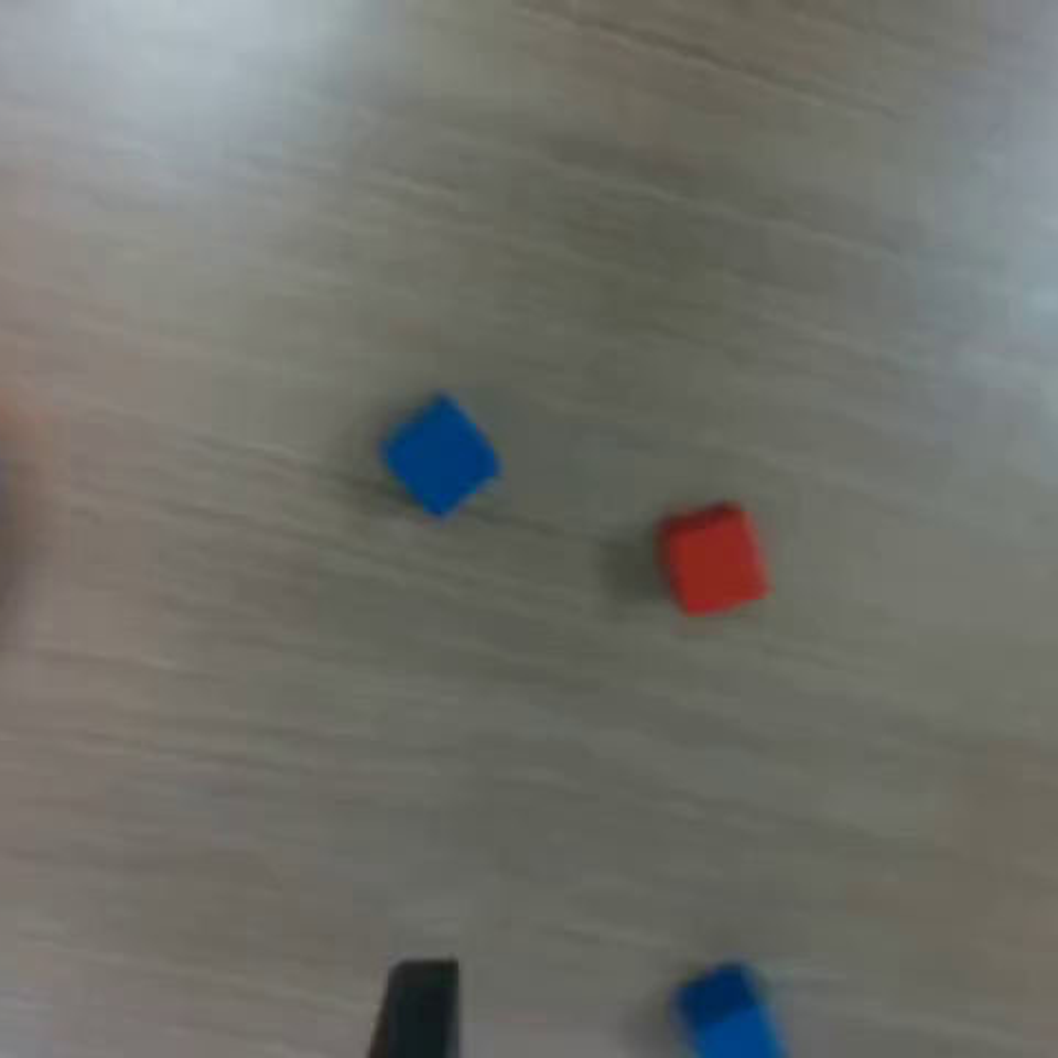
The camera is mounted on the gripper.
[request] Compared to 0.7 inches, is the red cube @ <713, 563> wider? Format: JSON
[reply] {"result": true}
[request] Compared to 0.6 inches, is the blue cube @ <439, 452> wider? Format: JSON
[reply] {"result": true}
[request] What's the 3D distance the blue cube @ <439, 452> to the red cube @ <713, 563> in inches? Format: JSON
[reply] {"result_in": 3}
